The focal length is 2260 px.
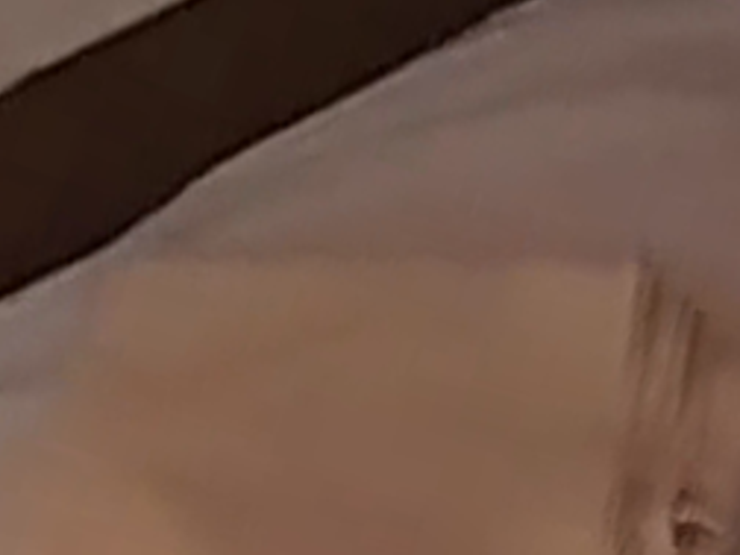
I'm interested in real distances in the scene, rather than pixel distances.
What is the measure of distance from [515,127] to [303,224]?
11.5 cm

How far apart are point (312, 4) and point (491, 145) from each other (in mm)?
113

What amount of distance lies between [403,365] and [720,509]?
13.7 cm

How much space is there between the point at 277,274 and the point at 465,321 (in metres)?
0.081

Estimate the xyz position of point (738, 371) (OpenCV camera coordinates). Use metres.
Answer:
(0.144, 0.037, 0.878)

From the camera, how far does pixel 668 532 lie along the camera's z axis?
78.7cm

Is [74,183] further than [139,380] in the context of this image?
Yes

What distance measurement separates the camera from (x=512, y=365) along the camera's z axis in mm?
879

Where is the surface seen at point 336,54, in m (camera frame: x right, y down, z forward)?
(-0.015, -0.102, 1.053)

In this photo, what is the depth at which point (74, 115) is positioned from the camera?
1007mm

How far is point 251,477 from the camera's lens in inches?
33.13

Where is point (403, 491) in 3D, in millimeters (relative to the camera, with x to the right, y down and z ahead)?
(12, 79, 834)

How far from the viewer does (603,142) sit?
3.289 ft

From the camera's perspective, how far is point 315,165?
38.19 inches

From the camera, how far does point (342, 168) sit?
96.7 centimetres

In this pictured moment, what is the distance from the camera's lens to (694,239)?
3.181ft

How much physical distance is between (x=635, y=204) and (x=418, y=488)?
0.203m

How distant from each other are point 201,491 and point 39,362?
114 mm

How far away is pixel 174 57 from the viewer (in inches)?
39.97
